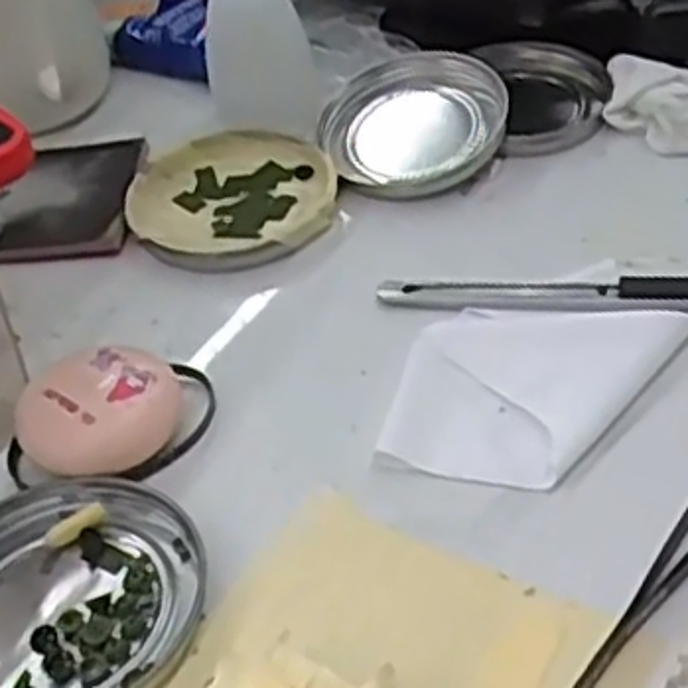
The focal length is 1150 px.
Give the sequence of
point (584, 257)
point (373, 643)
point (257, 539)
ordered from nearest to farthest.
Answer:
point (373, 643), point (257, 539), point (584, 257)

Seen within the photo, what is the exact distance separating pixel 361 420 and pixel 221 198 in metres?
0.139

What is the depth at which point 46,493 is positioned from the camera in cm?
35.6

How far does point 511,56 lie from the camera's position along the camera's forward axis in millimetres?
510

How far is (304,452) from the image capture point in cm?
36.2

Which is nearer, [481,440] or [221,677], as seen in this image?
[221,677]

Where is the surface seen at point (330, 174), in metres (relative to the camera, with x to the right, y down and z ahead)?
(-0.005, -0.067, 0.454)

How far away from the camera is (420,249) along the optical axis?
424 millimetres

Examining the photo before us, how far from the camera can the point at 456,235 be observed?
0.425 metres

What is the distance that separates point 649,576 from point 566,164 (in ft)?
0.649

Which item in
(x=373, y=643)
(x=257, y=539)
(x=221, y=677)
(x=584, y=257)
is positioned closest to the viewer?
(x=221, y=677)

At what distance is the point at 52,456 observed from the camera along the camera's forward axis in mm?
353

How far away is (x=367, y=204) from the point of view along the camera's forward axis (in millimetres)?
447

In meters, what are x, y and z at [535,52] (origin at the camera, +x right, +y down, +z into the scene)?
(0.085, -0.131, 0.505)

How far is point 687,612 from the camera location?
0.303 metres

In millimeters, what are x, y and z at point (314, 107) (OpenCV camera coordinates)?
(-13, -101, 490)

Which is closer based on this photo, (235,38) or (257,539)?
(257,539)

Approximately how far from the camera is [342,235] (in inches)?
17.24

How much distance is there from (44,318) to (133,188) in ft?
0.229

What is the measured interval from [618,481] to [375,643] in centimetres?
8.5

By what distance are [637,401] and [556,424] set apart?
27 mm

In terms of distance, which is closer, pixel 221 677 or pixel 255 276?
pixel 221 677

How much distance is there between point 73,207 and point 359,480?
181 mm
